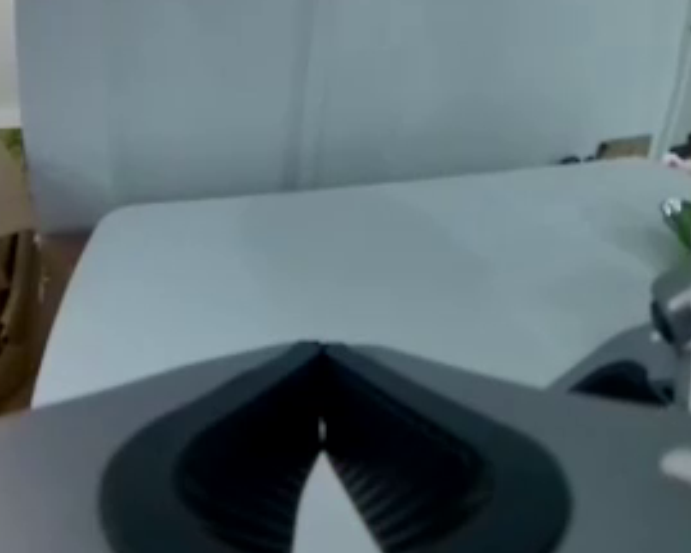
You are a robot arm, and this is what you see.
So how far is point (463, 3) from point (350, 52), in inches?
9.5 inches
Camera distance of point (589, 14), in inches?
28.6 inches
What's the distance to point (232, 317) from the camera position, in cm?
28.1 centimetres
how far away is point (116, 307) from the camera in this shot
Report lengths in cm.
26.5 centimetres
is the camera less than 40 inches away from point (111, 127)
yes
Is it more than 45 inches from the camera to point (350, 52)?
no
